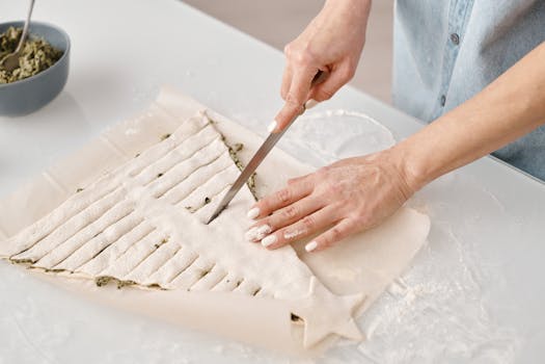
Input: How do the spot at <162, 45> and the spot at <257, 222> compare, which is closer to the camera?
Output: spot at <257, 222>
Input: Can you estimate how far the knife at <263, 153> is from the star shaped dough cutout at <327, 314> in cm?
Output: 19.5
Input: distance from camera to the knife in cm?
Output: 99.4
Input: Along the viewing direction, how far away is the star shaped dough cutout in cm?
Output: 89.9
